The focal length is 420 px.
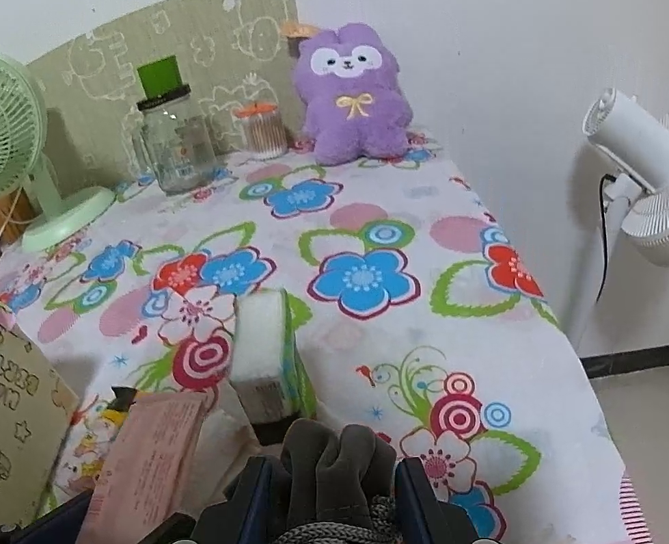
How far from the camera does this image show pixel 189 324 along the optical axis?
0.303 metres

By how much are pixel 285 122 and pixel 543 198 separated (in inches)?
18.72

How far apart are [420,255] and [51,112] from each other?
2.211 feet

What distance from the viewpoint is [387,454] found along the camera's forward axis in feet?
0.373

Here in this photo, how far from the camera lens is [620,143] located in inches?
18.92

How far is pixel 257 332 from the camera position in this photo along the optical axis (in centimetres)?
17.4

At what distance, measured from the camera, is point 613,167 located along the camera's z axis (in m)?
0.535

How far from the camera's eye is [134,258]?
16.31 inches

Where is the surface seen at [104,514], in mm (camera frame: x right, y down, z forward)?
(-91, 89, 125)

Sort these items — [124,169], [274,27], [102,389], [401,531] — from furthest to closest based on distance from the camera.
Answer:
[124,169], [274,27], [102,389], [401,531]

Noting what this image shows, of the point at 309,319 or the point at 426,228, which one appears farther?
the point at 426,228

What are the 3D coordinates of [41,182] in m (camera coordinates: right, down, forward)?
(-0.445, -0.165, 0.529)

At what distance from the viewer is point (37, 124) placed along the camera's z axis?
16.55 inches

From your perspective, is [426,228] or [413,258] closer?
[413,258]

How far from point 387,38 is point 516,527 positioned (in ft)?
2.070

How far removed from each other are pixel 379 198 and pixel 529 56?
42.0cm

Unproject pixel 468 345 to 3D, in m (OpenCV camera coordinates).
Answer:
(0.082, 0.043, 0.245)

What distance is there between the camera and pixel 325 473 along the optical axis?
100 mm

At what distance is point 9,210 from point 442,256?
0.766 m

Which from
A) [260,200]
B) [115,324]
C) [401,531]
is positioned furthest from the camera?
[260,200]

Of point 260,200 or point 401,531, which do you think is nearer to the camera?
point 401,531

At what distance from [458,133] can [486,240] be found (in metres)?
0.387

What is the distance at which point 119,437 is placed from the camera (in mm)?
156
